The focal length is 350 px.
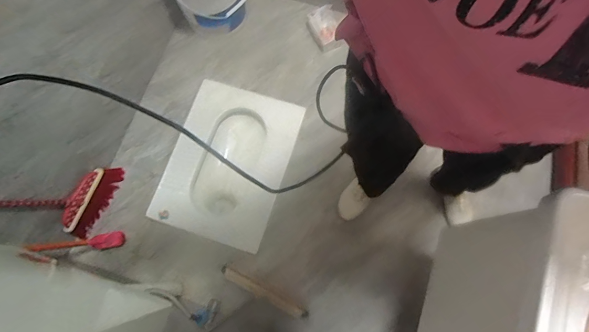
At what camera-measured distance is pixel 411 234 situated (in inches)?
47.74

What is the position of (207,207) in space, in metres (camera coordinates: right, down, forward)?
(-0.335, 0.159, 1.335)

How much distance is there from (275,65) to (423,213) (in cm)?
79.9

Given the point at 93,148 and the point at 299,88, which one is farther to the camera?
the point at 299,88

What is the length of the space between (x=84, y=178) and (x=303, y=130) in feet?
2.570

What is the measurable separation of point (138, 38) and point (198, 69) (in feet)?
0.823

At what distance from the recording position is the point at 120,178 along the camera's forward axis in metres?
1.291

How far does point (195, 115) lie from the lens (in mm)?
1351

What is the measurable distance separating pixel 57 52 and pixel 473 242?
1.204 metres

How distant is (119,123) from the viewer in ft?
4.203

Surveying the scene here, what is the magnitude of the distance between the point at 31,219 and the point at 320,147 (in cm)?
94.2

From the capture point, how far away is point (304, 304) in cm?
116.7

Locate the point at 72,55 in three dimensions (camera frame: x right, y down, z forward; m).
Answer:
(-0.656, -0.325, 1.023)

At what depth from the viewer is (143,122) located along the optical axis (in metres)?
1.320

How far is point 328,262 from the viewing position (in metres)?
1.207

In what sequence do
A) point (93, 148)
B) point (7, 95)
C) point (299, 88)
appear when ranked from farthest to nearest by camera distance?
point (299, 88)
point (93, 148)
point (7, 95)

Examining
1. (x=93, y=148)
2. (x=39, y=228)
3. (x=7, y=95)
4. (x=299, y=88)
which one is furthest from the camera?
(x=299, y=88)

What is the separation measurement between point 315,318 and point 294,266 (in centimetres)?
18.4

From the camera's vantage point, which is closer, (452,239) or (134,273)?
(452,239)

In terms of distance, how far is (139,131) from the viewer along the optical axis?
1.324 m

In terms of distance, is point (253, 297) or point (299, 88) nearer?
point (253, 297)

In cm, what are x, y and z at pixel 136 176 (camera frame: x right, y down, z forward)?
(-59.5, 3.8, 130.2)

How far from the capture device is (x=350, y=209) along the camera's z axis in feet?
3.967
